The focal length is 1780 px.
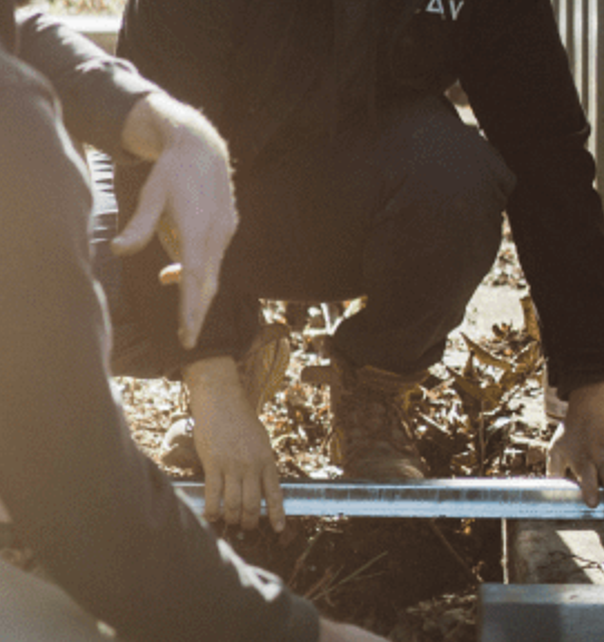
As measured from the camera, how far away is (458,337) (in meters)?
4.77

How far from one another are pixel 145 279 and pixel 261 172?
363 mm

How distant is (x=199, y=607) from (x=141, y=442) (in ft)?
6.04

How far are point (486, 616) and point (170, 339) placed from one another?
868 mm

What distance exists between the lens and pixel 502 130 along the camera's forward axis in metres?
3.62

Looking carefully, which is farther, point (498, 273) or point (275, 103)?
point (498, 273)

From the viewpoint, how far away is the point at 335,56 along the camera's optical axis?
11.6 ft

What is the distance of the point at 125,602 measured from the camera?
217 centimetres

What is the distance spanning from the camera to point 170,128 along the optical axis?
2.59 metres

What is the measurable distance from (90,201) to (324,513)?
1366 mm

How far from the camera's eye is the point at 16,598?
237 centimetres

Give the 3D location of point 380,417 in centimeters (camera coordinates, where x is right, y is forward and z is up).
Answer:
(16, 373, -20)

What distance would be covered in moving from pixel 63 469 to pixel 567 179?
1727 millimetres

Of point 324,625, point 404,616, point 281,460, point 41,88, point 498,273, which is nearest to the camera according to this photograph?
point 41,88

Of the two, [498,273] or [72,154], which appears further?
[498,273]

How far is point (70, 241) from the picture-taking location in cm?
199

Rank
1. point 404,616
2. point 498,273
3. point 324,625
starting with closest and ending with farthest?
point 324,625 → point 404,616 → point 498,273

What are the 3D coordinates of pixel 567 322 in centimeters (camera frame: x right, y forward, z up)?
(50, 344, 0)

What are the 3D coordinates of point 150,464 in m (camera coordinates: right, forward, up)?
(-0.19, 2.23, -0.18)

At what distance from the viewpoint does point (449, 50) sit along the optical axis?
11.7 feet

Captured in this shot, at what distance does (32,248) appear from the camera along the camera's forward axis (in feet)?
6.42

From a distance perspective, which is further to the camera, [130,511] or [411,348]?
[411,348]

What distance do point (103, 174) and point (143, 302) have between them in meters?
0.30
